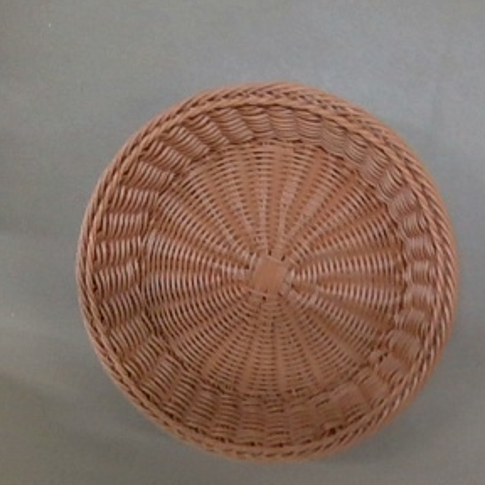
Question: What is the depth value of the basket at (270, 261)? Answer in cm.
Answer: Roughly 54.0 cm from the viewpoint.

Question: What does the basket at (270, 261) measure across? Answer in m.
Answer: 0.291 m wide.

